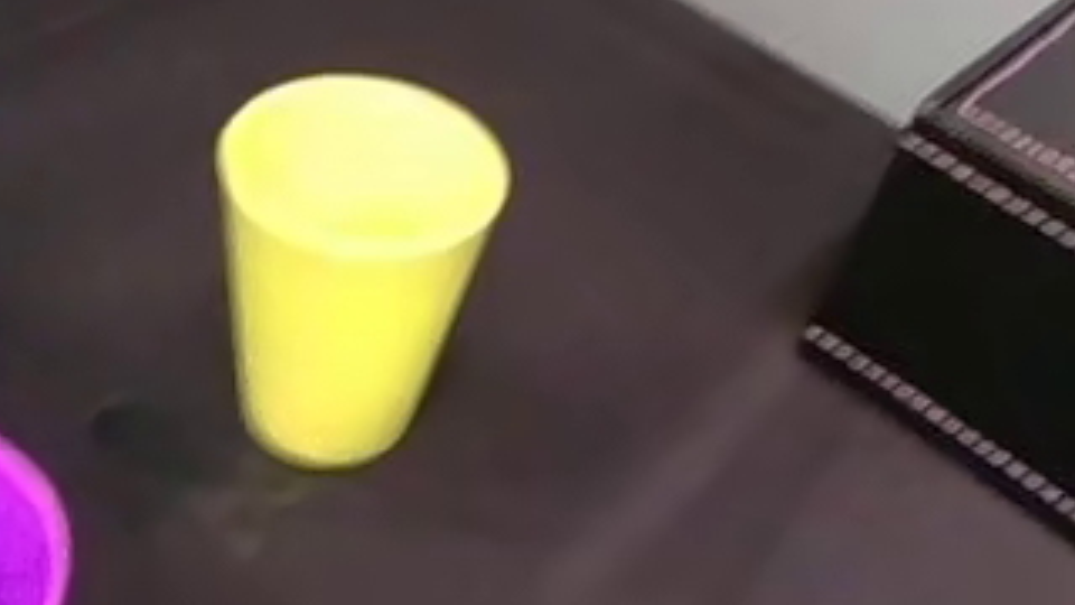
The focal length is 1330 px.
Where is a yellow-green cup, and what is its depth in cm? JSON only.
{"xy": [361, 179], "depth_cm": 33.2}
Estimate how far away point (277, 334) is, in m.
0.302
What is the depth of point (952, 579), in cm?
36.0
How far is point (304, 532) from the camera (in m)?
0.323
